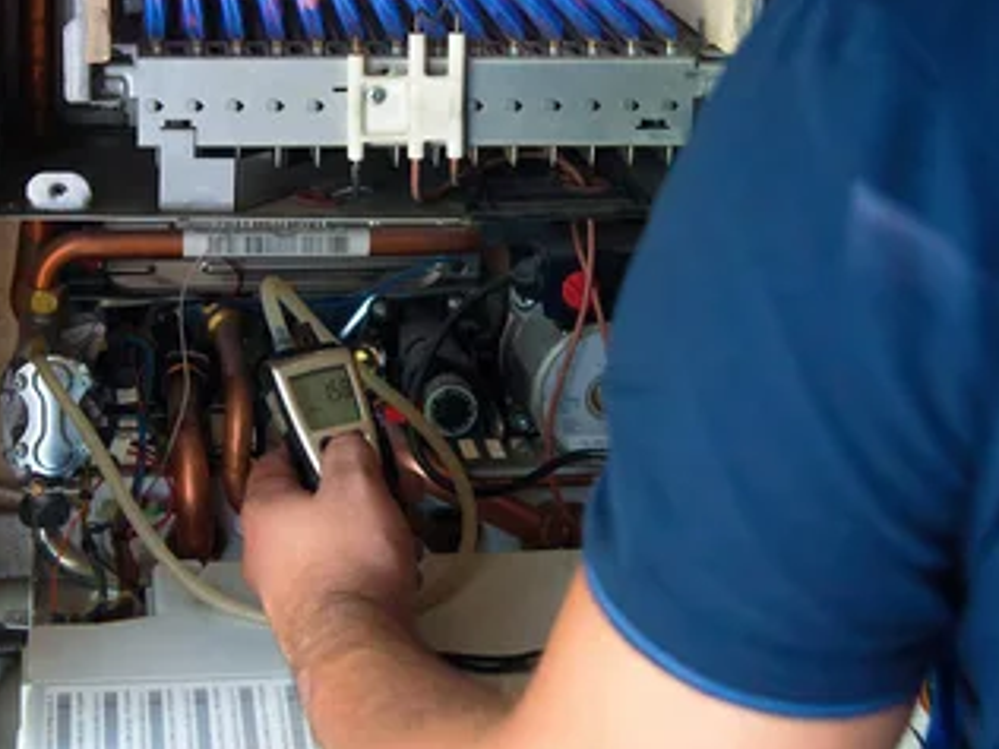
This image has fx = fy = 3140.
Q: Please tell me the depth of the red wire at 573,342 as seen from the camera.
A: I'd estimate 1.47 meters.
